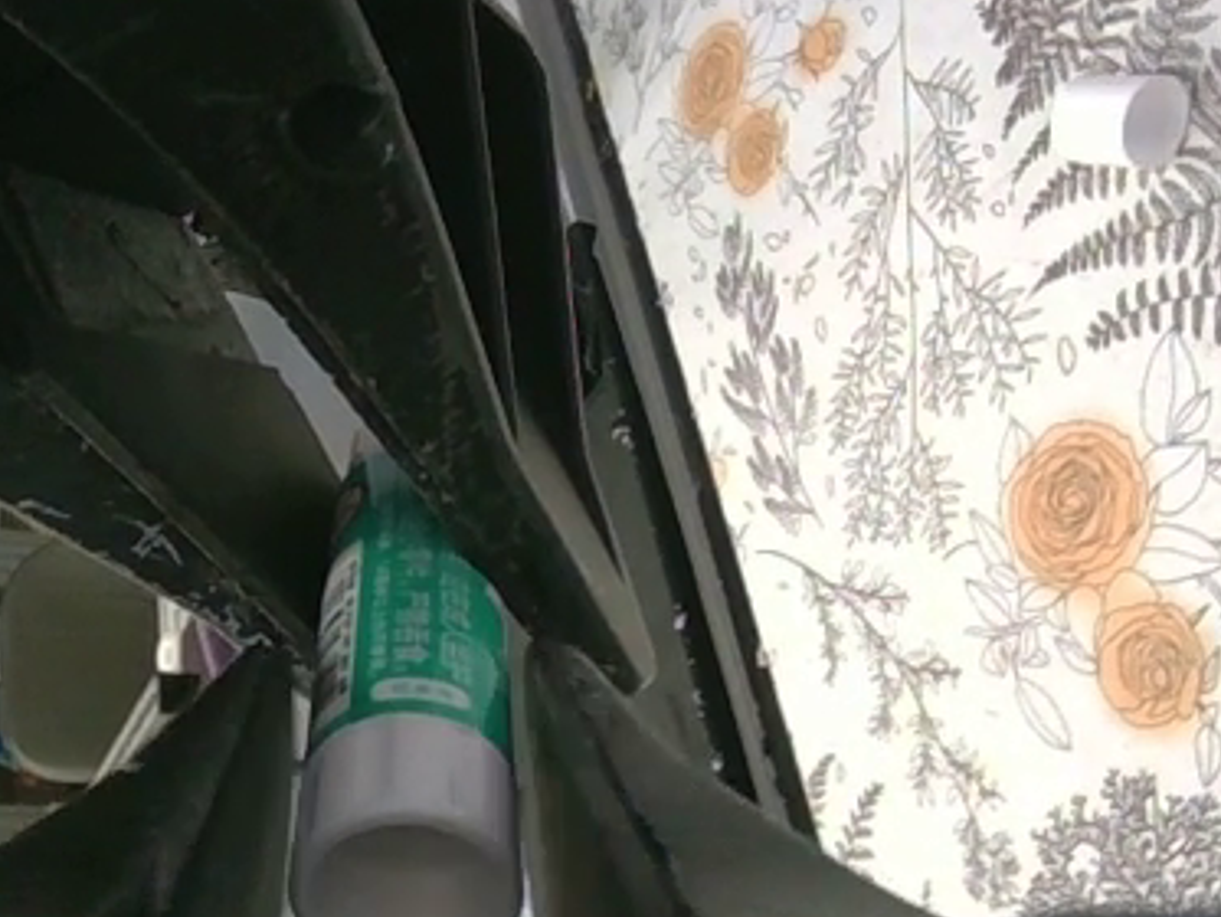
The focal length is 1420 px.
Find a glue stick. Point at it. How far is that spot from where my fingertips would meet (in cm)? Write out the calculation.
Where the fingertips would meet: pixel (408, 665), depth: about 14.9 cm
Glue stick: pixel (407, 794), depth: about 11.5 cm
Forward = object depth - fingertip depth = 11.5 - 14.9 = -3.4 cm
Right of the fingertips: about 0.0 cm
Down from the fingertips: about 0.6 cm
Distance = sqrt(forward^2 + right^2 + down^2) = sqrt((-3.4)^2 + 0.0^2 + 0.6^2) = 3.5 cm
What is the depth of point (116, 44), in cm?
10.2
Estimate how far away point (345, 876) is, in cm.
11.7
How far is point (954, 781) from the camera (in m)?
0.349
